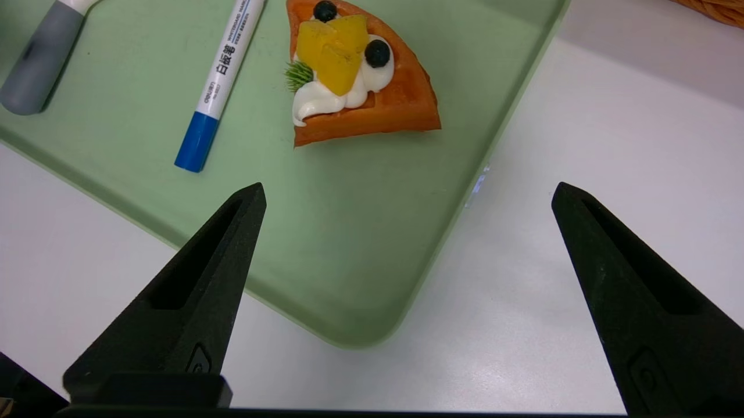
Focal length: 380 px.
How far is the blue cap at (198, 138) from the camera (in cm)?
24.2
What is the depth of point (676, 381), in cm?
6.6
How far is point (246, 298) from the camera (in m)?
0.25
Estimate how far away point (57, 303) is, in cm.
27.2
